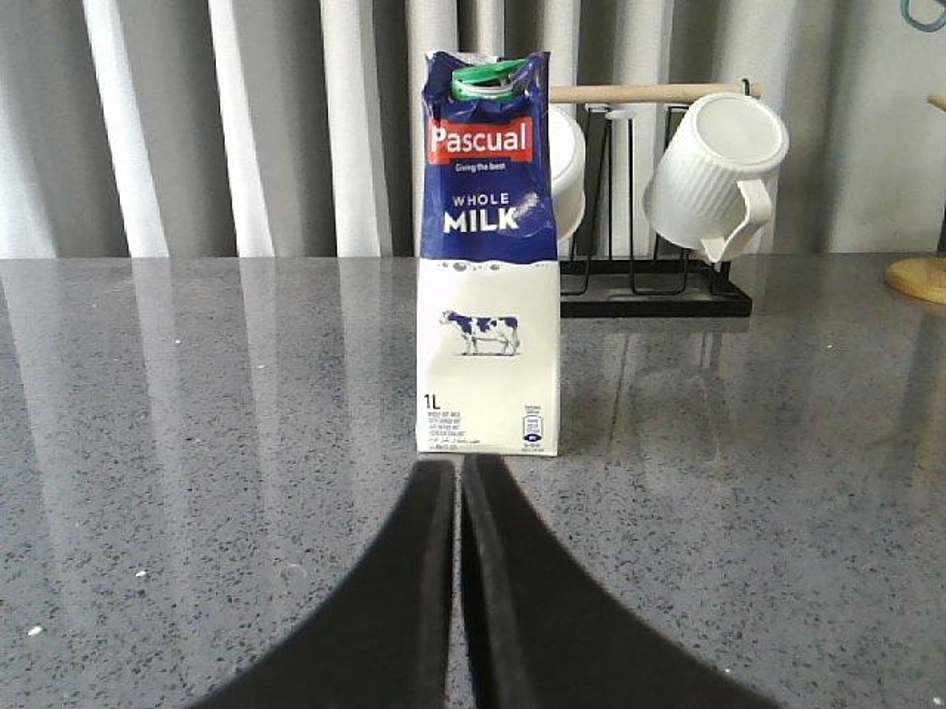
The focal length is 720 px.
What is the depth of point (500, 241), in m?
0.347
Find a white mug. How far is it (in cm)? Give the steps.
Position in the image: (707, 203)
Endpoints: (686, 247), (759, 101)
Size in pixels = √((759 − 686)² + (247 − 101)²) = 163 px
Real size ≈ 11.8 cm
Distance from the camera = focal length × real size ÷ size in pixels = 720 × 11.8 ÷ 163 = 52.1 cm
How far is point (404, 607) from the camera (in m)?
0.072
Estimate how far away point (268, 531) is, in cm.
33.2
